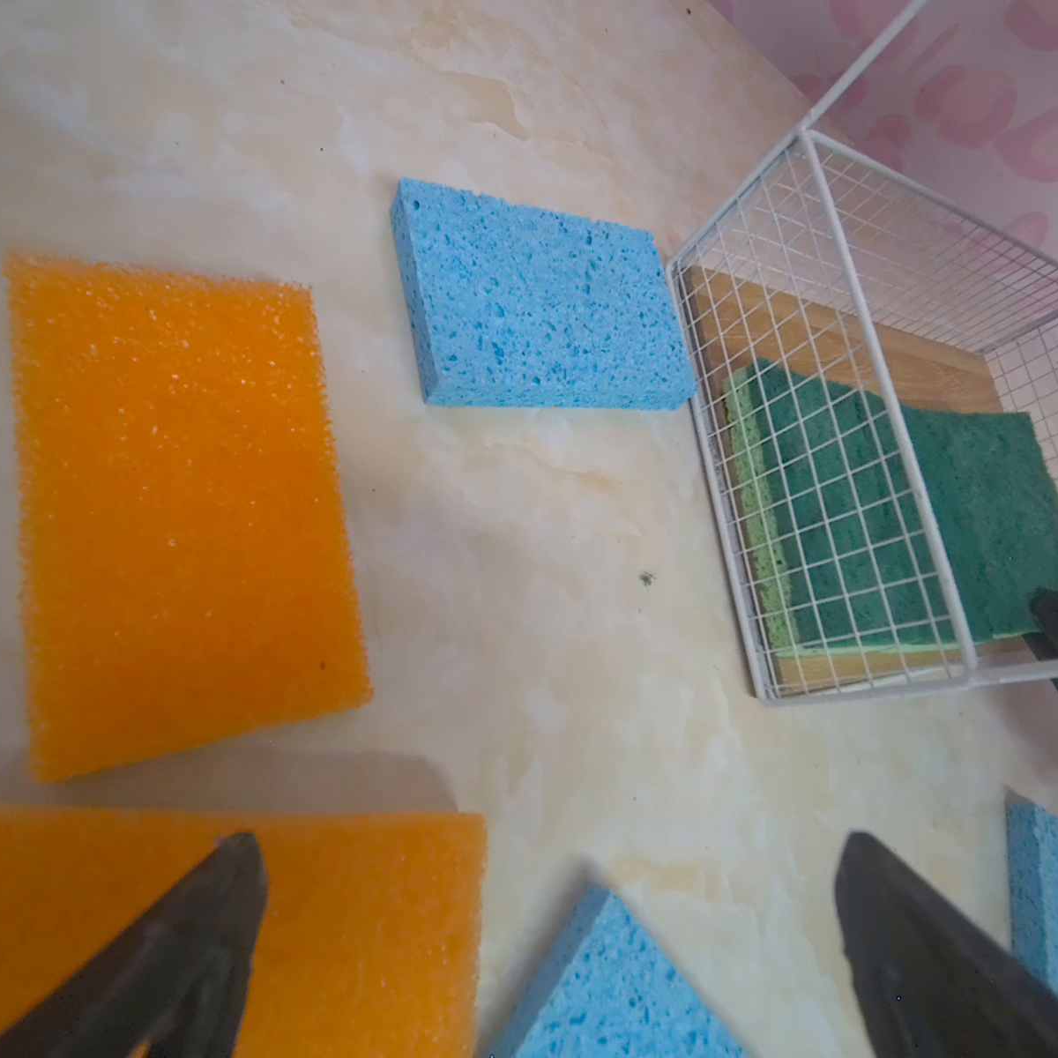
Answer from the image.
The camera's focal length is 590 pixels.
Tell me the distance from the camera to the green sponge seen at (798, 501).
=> It's 0.237 metres away.
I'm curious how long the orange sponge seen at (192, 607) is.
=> It's 0.112 metres long.
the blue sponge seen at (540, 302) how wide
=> 0.079 metres
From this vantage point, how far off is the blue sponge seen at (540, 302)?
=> About 0.225 metres.
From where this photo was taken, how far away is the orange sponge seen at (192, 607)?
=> I'd estimate 0.138 metres.
